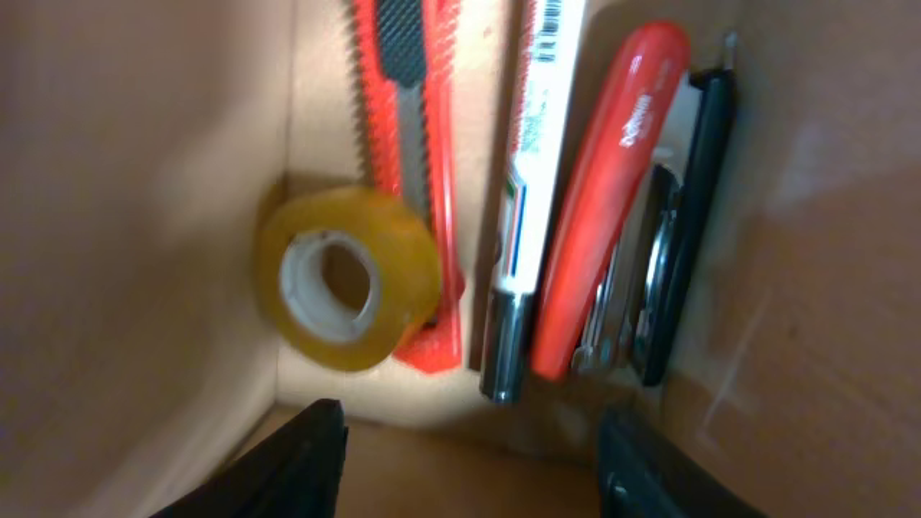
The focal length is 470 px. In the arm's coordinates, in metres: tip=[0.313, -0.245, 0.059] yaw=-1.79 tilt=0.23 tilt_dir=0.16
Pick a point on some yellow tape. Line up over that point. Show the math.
Yellow tape: at (343, 220)
Spot straight below the gripper: (479, 312)
Error right in the image ~ -0.038 m
Error up in the image ~ 0.033 m
Image right, in the arm's axes = (cos(yaw), sin(yaw)) = (cos(-1.79), sin(-1.79)) = (-0.217, -0.976)
Image up, in the arm's axes = (-sin(yaw), cos(yaw)) = (0.976, -0.217)
Move = error right * image right + error up * image up = -0.038 * (-0.217, -0.976) + 0.033 * (0.976, -0.217) = (0.040, 0.030) m
New position = tip + move = (0.313, -0.245) + (0.040, 0.030) = (0.353, -0.215) m
Distance to move = sqrt(0.040**2 + 0.030**2) = 0.050 m
Lined up before the move (within 0.02 m)? 0.050 >= 0.02, so no
